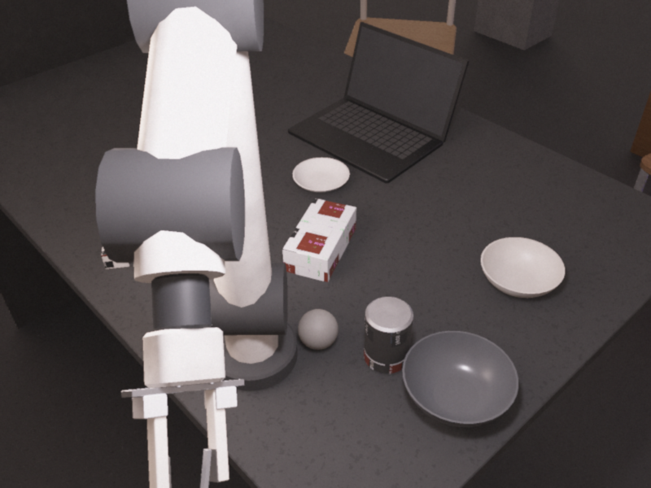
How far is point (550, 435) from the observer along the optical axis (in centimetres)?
192.1

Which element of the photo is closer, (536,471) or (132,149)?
(132,149)

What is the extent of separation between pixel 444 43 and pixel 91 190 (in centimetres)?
180.5

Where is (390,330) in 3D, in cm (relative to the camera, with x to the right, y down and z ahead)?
(9.7, 13.1, 101.2)

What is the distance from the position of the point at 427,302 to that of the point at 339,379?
23.0cm

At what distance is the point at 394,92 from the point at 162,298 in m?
1.143

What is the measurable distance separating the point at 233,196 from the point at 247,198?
0.224 meters

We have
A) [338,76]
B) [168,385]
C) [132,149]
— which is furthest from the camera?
[338,76]

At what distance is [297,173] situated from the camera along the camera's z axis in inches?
57.99

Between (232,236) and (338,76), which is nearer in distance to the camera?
(232,236)

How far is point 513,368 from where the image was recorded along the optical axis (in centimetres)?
102.1

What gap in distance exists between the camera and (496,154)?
60.80 inches

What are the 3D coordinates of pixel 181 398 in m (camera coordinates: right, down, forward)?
(-0.227, 0.243, 1.054)

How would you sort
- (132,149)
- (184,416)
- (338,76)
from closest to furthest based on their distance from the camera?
(132,149) < (338,76) < (184,416)

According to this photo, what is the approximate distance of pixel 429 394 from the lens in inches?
41.26

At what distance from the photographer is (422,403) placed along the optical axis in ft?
3.348

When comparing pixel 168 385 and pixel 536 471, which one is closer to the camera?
pixel 168 385

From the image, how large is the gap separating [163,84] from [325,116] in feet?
3.469

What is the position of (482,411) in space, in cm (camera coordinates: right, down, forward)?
(23.9, 25.5, 101.9)

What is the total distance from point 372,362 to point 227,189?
56.2 centimetres

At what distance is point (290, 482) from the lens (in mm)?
946

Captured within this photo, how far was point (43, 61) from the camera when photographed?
6.130 ft

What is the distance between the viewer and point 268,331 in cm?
99.5
